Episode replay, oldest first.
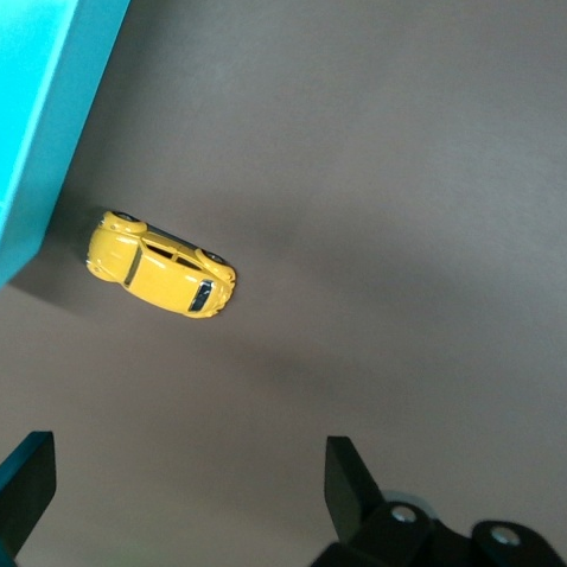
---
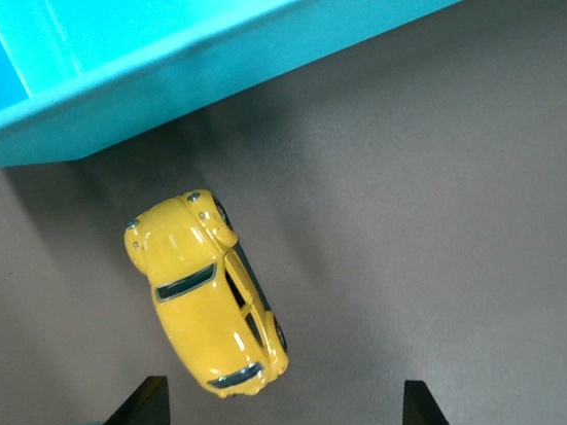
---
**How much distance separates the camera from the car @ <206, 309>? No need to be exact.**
~7 inches

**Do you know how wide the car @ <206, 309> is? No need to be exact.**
~2 inches

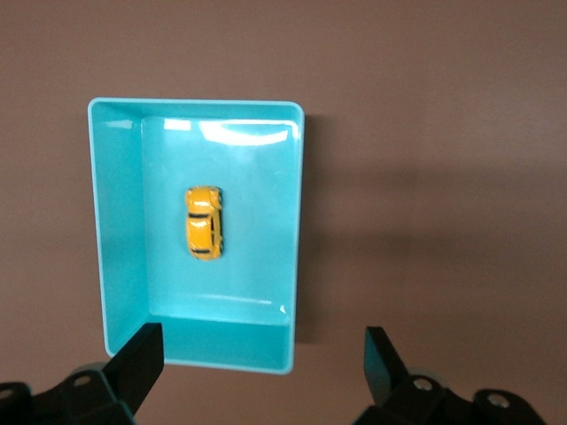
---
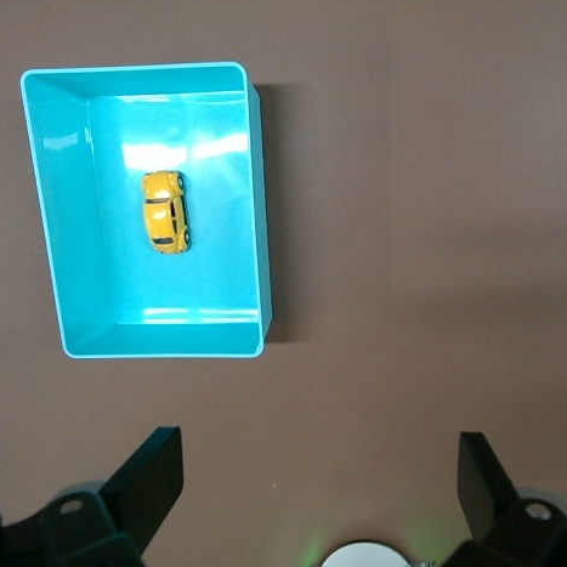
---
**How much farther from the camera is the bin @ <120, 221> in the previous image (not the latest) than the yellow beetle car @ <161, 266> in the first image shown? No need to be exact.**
6 inches

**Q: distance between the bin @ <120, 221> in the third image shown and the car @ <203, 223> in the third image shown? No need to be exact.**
~4 inches

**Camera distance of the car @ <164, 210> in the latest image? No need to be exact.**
~23 inches

